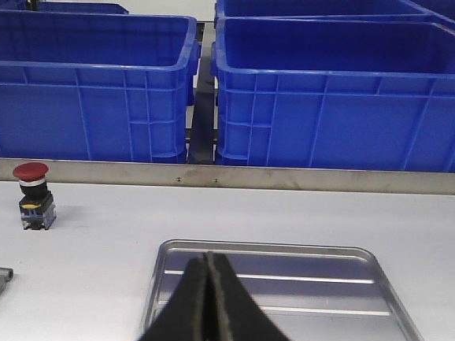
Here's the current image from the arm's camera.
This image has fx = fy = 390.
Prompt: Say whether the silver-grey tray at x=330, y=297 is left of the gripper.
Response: no

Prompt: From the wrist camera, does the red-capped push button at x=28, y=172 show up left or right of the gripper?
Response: left

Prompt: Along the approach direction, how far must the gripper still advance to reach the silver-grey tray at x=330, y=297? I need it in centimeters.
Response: roughly 21.9 cm

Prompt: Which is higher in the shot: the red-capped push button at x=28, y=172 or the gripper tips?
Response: the red-capped push button at x=28, y=172

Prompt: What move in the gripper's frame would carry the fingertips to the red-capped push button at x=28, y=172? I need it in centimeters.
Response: 20.5 cm left; 8.0 cm down; 32.8 cm forward

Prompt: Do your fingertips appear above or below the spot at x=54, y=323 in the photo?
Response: above

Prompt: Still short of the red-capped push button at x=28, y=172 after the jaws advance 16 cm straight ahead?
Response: yes

